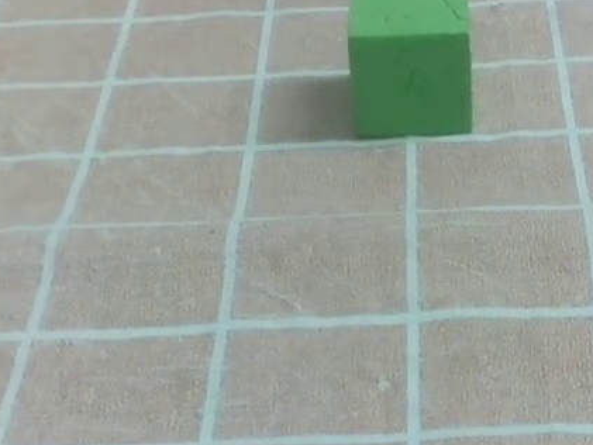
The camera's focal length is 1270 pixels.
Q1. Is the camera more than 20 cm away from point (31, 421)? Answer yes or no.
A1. yes

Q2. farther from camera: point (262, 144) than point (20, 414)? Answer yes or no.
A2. yes

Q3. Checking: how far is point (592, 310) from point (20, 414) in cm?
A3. Estimated: 14.2 cm.

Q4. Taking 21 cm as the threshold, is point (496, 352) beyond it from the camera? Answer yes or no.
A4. yes

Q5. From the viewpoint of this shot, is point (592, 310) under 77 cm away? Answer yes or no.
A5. yes

